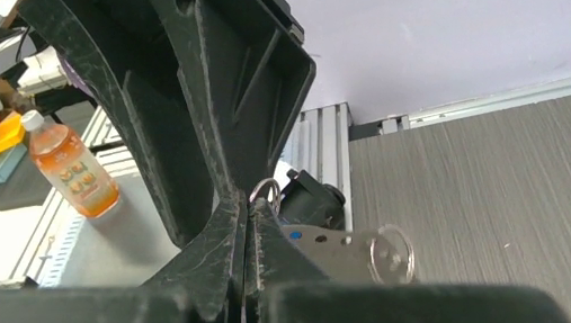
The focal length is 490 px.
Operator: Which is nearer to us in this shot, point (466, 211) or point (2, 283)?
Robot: Point (466, 211)
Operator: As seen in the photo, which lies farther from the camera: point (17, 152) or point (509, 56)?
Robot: Point (17, 152)
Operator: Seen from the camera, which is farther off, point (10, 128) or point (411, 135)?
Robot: Point (10, 128)
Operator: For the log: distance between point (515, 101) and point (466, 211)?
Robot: ~22.5 centimeters
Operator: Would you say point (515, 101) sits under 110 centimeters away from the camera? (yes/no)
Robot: Yes
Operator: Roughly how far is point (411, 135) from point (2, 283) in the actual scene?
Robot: ~68.1 centimeters
